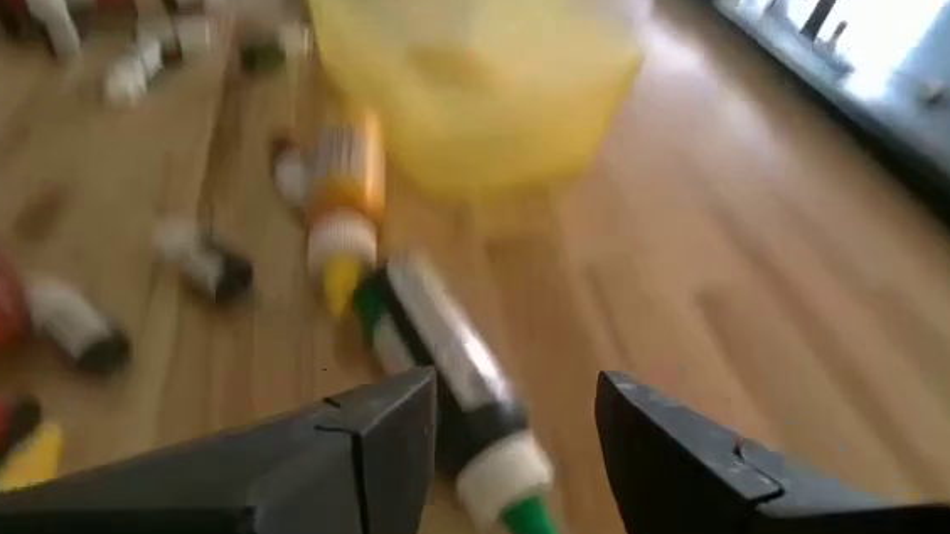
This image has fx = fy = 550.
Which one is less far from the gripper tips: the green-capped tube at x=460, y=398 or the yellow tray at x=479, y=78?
The green-capped tube.

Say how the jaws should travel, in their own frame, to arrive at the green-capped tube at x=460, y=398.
Left by 14 mm / down by 31 mm / forward by 49 mm.

